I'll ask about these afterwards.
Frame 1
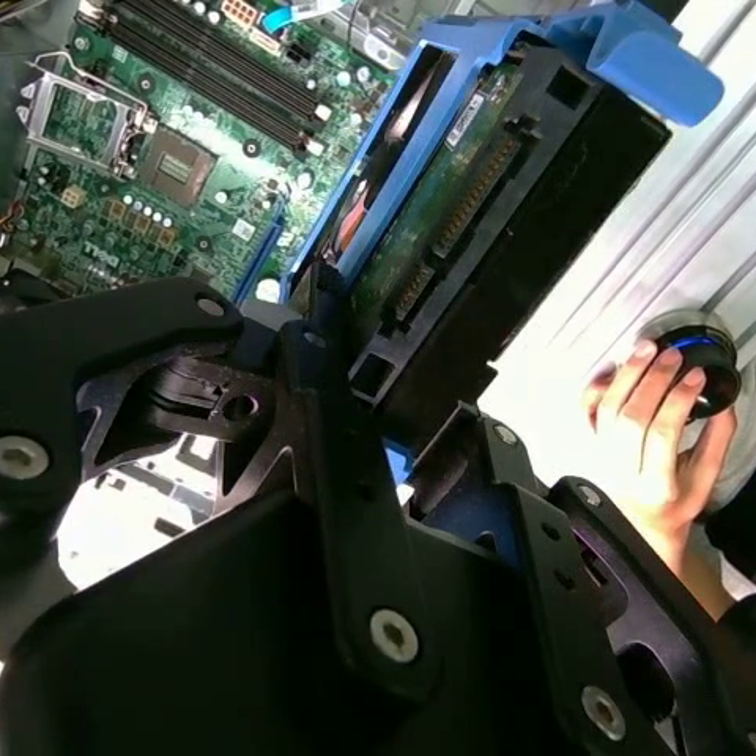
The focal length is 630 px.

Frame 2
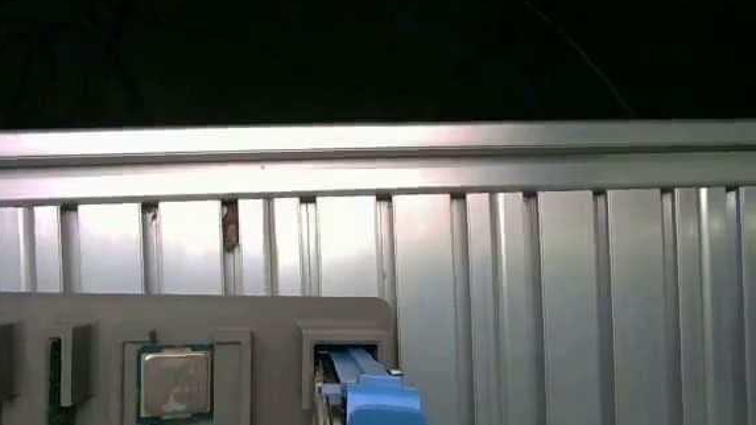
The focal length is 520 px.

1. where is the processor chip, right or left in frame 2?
left
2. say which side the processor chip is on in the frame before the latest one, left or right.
left
